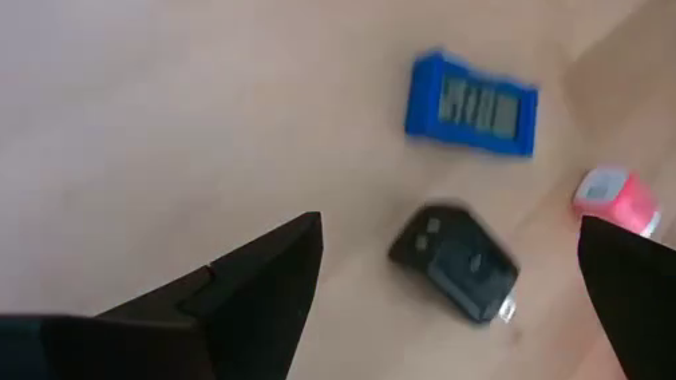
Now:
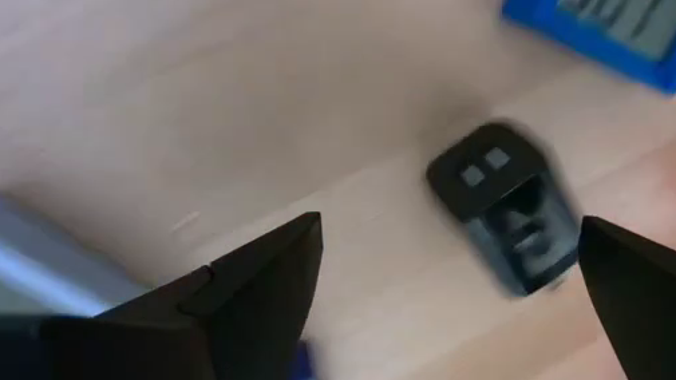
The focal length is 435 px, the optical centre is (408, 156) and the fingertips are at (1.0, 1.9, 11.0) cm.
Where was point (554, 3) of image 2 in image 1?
[436, 117]
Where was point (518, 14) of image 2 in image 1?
[416, 129]
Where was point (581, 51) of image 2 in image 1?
[463, 142]
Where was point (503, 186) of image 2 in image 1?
[444, 240]
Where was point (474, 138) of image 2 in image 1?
[417, 218]
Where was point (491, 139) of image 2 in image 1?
[427, 214]
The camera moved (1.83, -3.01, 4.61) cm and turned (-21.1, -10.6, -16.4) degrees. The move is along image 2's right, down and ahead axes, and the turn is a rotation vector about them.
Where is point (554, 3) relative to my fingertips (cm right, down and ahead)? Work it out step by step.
In image 1: (436, 117)
Lens distortion: small
With the camera's turn undone = (436, 117) rotated by (21.1, 10.6, 16.4) degrees = (563, -37)
Shift in y = -37 - 3 = -40 px
Pixels from centre = -37 - 156 = -193 px
Depth = (focal length * move down - pixels from centre * move ahead) / shift = (435 * (-3.01) - (-193) * 4.61) / (-40) = (-1309.35 - (-889.73)) / (-40) = -419.62 / (-40) = 10.5 cm
Right of the camera = (x - centre x) * depth / focal length = (554 - 408) * 10.5 / 435 = 3.5 cm
Down from the camera = (y - centre y) * depth / focal length = (3 - 156) * 10.5 / 435 = -3.7 cm
Offset = (right, down, depth) - fingertips = (3.5, -3.7, 10.5) - (1.0, 1.9, 11.0) = (2.5, -5.6, -0.5) cm
Between the fingers? no
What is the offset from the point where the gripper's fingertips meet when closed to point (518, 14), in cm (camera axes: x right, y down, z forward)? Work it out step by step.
In image 1: (416, 129)
Lens distortion: small
With the camera's turn undone = (416, 129) rotated by (21.1, 10.6, 16.4) degrees = (536, -28)
Shift in y = -28 - 14 = -42 px
Pixels from centre = -28 - 156 = -184 px
Depth = (focal length * move down - pixels from centre * move ahead) / shift = (435 * (-3.01) - (-184) * 4.61) / (-42) = (-1309.35 - (-848.24)) / (-42) = -461.11 / (-42) = 11.0 cm
Right of the camera = (x - centre x) * depth / focal length = (518 - 408) * 11.0 / 435 = 2.8 cm
Down from the camera = (y - centre y) * depth / focal length = (14 - 156) * 11.0 / 435 = -3.6 cm
Offset = (right, down, depth) - fingertips = (2.8, -3.6, 11.0) - (1.0, 1.9, 11.0) = (1.8, -5.5, 0.0) cm
Between the fingers? no
